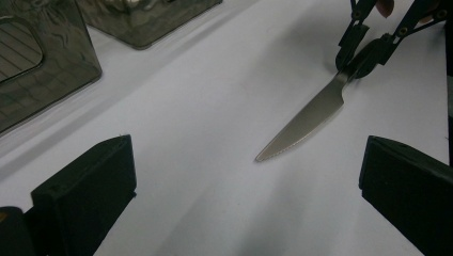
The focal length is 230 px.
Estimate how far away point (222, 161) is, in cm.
15.4
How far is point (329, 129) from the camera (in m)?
0.181
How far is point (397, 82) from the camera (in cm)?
22.7
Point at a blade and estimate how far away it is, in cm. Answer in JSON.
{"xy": [326, 104], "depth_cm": 19.5}
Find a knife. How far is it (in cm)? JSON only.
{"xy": [356, 66], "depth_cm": 21.0}
